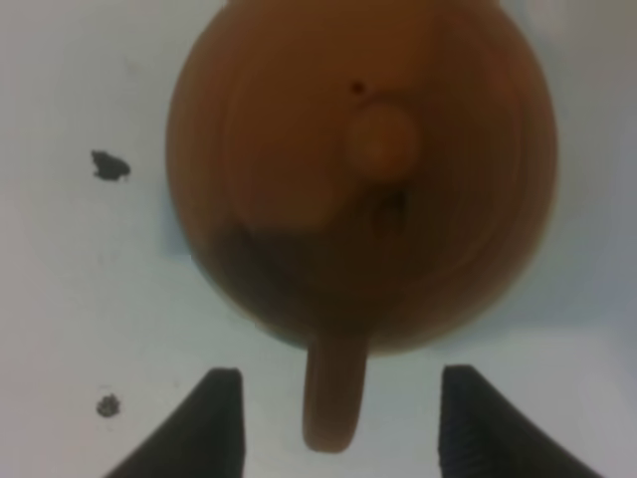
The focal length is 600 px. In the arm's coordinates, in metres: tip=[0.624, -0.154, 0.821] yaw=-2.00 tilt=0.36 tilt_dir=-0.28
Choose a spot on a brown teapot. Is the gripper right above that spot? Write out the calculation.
Brown teapot: pixel (372, 258)
Spot straight below the gripper: (333, 328)
Error right in the picture ≈ 0.009 m
Error up in the picture ≈ 0.027 m
Picture right, in the arm's axes = (cos(yaw), sin(yaw)) = (cos(-2.00), sin(-2.00)) = (-0.416, -0.909)
Picture up, in the arm's axes = (-sin(yaw), cos(yaw)) = (0.909, -0.416)
Move = error right × picture right + error up × picture up = 0.009 × (-0.416, -0.909) + 0.027 × (0.909, -0.416) = (0.021, -0.019) m
Target = tip + move = (0.624, -0.154) + (0.021, -0.019) = (0.645, -0.173) m
Distance to move = √(0.021² + (-0.019)²) = 0.028 m
Lined up (within 0.02 m)? 0.028 ≥ 0.02, so no
